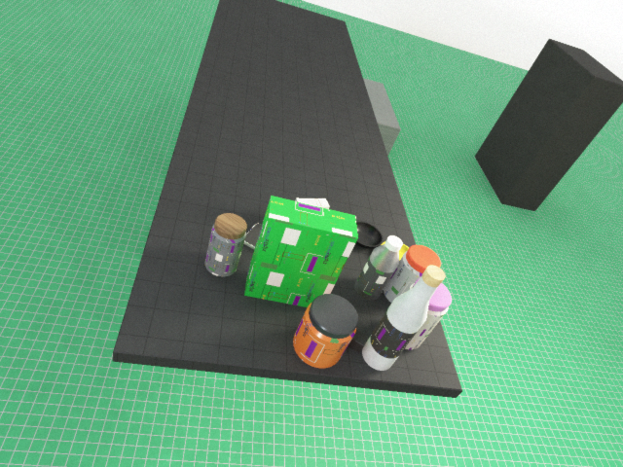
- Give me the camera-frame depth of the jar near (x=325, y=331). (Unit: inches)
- 28 inches.
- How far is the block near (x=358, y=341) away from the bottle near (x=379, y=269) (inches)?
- 6 inches.
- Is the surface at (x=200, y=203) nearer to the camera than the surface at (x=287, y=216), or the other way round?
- The surface at (x=287, y=216).
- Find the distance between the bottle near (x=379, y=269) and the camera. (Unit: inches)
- 35 inches.
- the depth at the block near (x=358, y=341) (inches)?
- 32 inches.
